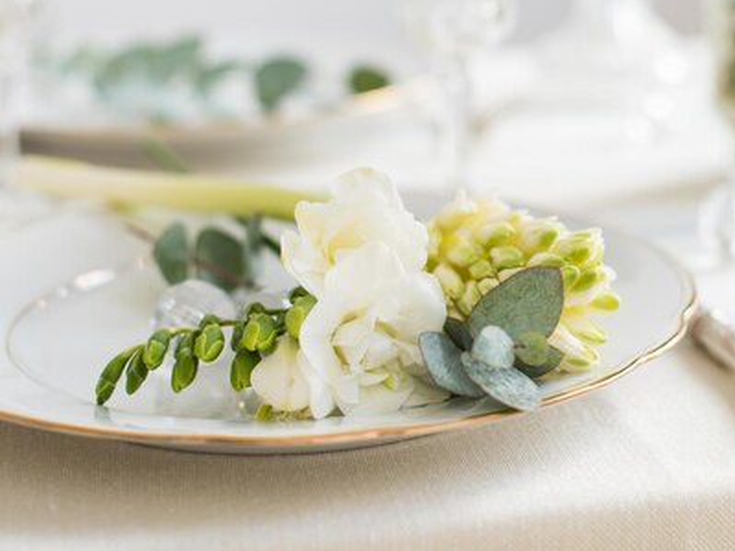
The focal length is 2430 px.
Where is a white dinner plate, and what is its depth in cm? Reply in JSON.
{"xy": [223, 117], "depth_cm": 127.8}
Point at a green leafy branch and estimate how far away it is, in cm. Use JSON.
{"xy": [199, 72], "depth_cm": 131.8}
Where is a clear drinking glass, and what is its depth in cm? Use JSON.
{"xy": [616, 6], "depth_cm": 147.7}
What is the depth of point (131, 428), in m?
0.844
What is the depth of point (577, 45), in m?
1.450
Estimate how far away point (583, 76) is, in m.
1.422
